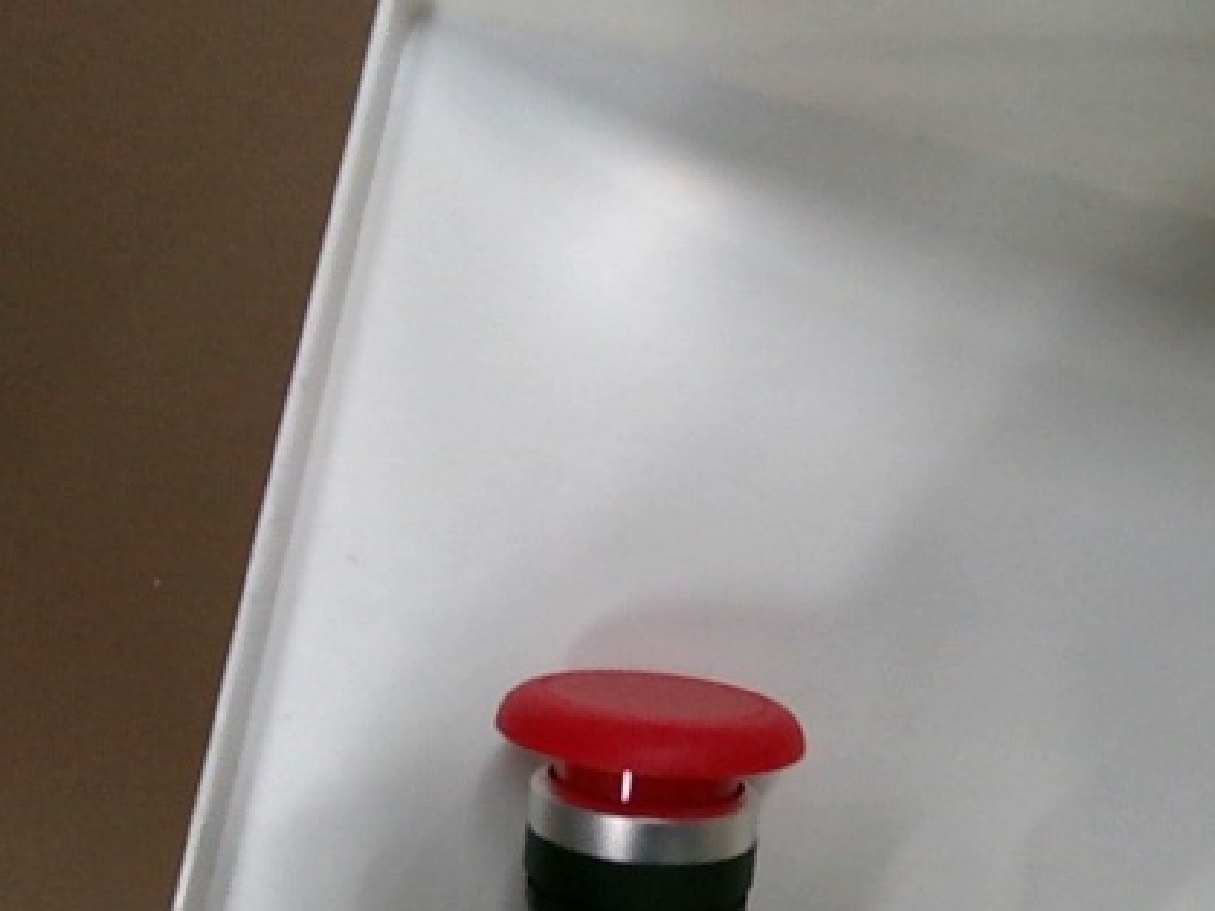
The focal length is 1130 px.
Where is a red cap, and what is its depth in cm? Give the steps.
Pixel: (636, 741)
Edge pixels: (498, 730), (799, 758)
Size in pixels = √((799 - 498)² + (758 - 730)²) = 302 px
True size ≈ 3.7 cm
Depth = focal length × true size / size in pixels = 1130 × 3.7 / 302 = 13.8 cm
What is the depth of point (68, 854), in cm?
30.6
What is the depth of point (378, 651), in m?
0.162
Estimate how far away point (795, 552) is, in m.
0.164
